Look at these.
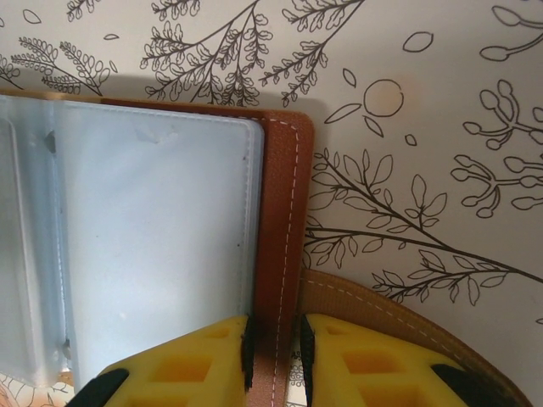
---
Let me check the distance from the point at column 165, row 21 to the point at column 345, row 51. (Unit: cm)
Roughly 4.9 centimetres.
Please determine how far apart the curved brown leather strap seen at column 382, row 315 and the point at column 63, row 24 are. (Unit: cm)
Approximately 12.3 centimetres.
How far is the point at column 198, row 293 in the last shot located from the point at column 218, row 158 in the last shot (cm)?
approx 3.8 centimetres
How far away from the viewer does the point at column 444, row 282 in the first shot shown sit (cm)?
8.2 centimetres or so.
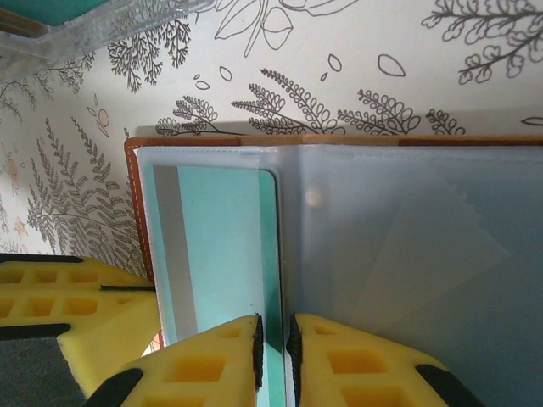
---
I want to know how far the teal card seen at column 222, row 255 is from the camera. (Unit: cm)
Roughly 10.2 centimetres.
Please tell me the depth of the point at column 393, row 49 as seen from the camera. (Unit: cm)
Somewhere near 6.9 centimetres.
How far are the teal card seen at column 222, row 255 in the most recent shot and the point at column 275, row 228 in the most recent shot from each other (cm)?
~2.4 centimetres
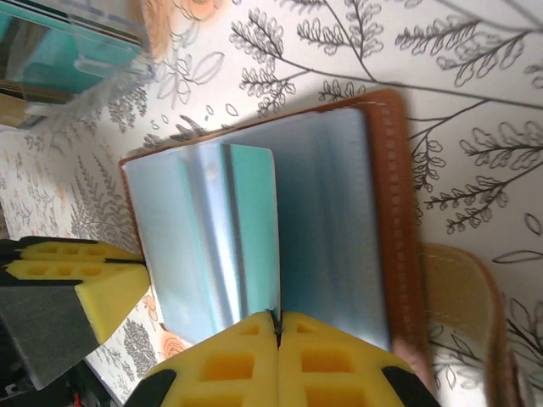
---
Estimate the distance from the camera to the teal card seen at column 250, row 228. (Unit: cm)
11.8 centimetres from the camera.
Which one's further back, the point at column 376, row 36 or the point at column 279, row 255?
Looks like the point at column 279, row 255.
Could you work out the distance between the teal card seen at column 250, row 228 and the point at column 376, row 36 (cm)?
Around 7.1 centimetres, point to point.
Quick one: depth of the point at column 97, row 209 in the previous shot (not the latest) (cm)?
I'd estimate 16.0 centimetres.
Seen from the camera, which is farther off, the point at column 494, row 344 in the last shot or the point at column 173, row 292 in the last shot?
The point at column 173, row 292 in the last shot, I'd say.
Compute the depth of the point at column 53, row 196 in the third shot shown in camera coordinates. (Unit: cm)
31.3 centimetres or so.
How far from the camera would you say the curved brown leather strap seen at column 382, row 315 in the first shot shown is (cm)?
The camera is 8.6 centimetres from the curved brown leather strap seen at column 382, row 315 in the first shot shown.
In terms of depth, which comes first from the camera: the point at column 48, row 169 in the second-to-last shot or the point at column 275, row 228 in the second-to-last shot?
The point at column 275, row 228 in the second-to-last shot is closer to the camera.
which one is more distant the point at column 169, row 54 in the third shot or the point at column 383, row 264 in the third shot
The point at column 169, row 54 in the third shot, it's more distant.
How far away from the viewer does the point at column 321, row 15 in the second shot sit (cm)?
Estimated at 7.7 centimetres.
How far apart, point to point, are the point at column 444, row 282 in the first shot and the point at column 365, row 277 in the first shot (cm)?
The distance is about 1.9 centimetres.
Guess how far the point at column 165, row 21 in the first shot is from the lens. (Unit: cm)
About 8.9 centimetres.
